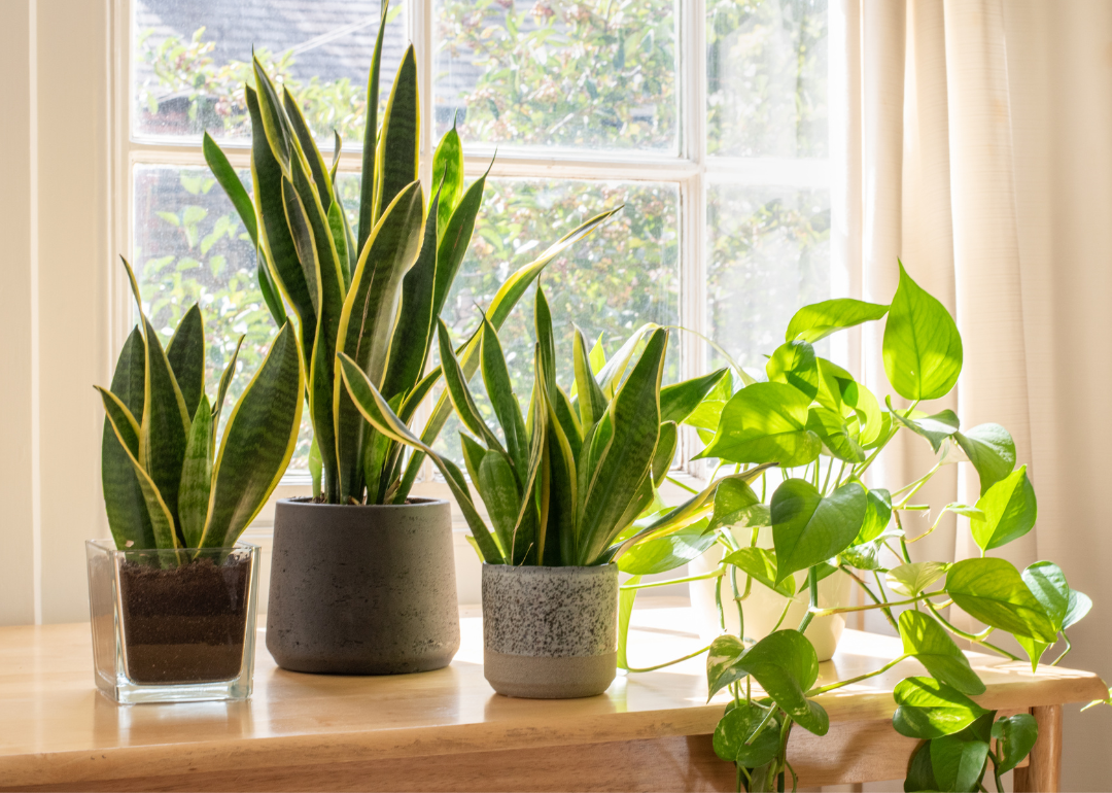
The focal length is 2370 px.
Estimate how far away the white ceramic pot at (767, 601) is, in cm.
217.3
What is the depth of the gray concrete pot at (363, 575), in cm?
211.6
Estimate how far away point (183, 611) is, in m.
2.02
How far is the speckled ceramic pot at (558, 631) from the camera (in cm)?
200.9
